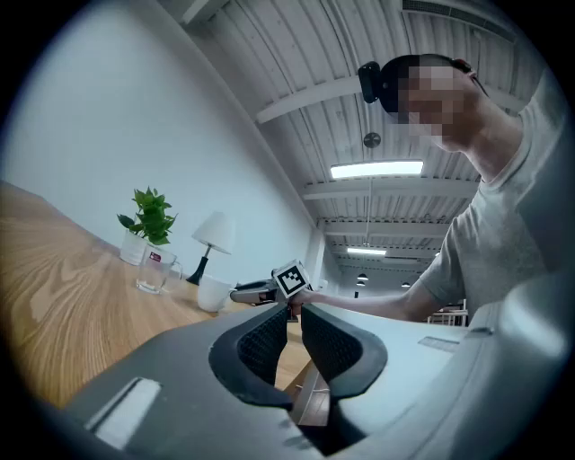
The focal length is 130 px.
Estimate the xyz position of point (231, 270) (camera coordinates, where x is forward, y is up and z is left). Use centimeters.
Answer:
(142.8, -45.7, 64.6)

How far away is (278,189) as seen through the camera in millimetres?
2176

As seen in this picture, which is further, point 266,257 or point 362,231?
point 362,231

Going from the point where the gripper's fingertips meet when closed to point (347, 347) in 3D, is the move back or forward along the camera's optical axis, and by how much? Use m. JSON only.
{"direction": "back", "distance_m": 0.060}

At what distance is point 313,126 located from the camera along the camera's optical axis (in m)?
1.721

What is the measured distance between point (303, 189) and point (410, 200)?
7.477 ft

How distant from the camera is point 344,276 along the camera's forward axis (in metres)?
4.389

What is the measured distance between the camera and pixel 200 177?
1090 millimetres

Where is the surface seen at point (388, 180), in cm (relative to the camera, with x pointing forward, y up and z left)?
(200.6, 89.4, -176.9)

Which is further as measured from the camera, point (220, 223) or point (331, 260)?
point (331, 260)

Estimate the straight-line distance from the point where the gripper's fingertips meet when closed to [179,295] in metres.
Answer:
0.402

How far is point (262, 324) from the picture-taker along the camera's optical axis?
0.073 m

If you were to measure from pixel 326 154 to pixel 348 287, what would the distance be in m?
4.089

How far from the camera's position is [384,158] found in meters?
1.765

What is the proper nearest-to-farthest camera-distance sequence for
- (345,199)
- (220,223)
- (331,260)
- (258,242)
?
(220,223) < (258,242) < (345,199) < (331,260)

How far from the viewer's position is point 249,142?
1.565m

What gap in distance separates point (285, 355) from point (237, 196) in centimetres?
153.3

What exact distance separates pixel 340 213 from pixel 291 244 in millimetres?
1592

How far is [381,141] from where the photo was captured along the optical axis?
61.15 inches

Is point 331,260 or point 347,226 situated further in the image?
point 331,260

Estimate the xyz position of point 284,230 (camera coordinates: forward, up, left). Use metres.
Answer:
(2.338, 0.000, 0.075)

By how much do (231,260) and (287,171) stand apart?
1.704 m

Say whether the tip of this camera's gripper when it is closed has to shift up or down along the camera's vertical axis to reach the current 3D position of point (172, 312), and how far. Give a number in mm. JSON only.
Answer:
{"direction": "down", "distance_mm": 108}

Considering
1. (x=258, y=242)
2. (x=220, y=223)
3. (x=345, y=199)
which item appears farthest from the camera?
(x=345, y=199)

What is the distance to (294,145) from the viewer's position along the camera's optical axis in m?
2.099

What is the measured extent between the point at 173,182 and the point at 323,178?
243.8 centimetres

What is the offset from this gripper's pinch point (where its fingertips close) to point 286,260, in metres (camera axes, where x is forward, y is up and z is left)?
(2.288, -0.497, 0.053)
